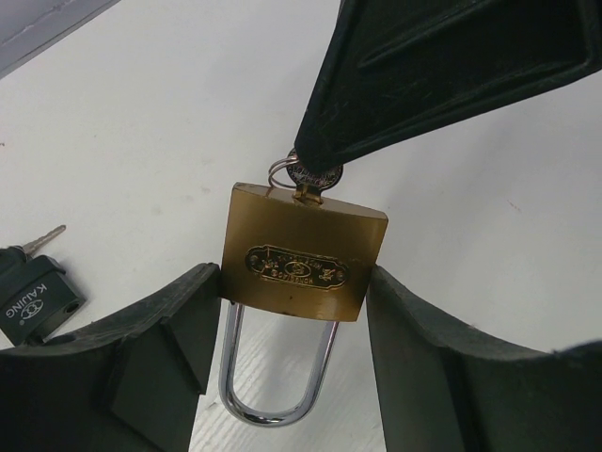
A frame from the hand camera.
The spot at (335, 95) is 216 millimeters above the table.
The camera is 301 millimeters above the table.
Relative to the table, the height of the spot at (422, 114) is 217 millimeters.
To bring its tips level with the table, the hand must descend 156 millimeters.
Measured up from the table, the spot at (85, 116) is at 0 millimeters.
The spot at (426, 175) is 0 millimeters above the table.
